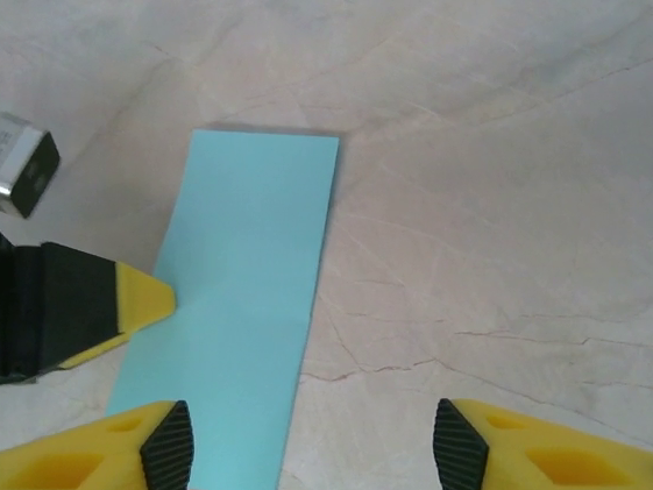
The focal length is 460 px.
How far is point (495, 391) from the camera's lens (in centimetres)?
19.6

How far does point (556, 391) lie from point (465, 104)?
0.133 m

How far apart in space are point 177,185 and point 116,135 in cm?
7.4

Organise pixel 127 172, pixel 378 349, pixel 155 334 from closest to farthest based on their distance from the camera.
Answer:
pixel 378 349, pixel 155 334, pixel 127 172

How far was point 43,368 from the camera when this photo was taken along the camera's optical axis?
0.194 metres

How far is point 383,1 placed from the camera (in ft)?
0.807

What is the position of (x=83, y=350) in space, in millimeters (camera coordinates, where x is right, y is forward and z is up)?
(-112, 203, -49)

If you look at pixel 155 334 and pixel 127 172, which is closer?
pixel 155 334

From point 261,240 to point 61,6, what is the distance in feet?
0.954

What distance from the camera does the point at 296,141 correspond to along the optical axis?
255 millimetres

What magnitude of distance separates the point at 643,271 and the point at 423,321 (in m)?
0.088

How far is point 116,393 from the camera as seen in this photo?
0.928 ft

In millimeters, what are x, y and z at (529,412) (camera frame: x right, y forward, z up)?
(83, 190, -69)

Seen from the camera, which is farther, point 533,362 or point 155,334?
point 155,334

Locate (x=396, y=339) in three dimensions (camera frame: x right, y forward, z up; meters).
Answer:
(0.033, 0.217, -0.045)

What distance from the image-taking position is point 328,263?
0.776ft

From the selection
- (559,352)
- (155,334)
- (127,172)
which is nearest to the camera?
(559,352)

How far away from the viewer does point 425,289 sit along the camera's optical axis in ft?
0.705

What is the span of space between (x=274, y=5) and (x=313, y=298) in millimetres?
179

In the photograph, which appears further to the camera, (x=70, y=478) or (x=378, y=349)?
(x=378, y=349)

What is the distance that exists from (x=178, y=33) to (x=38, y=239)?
0.610ft

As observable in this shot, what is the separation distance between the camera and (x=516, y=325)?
19.7cm

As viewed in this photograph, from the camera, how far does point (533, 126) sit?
0.206m
